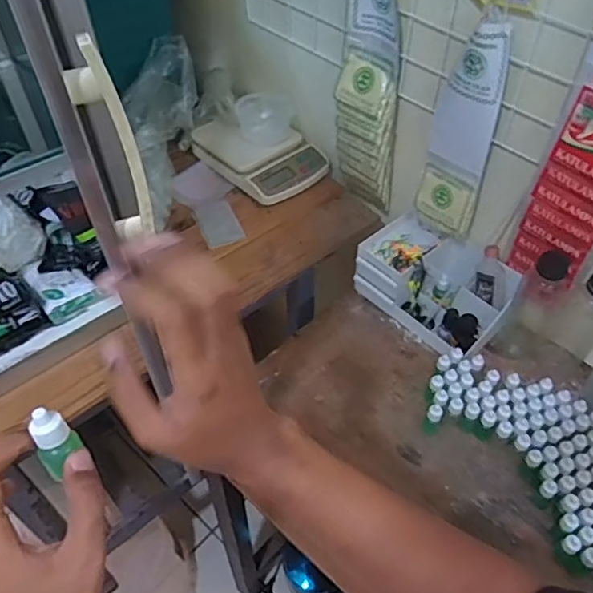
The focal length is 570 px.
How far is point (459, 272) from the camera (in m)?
0.846
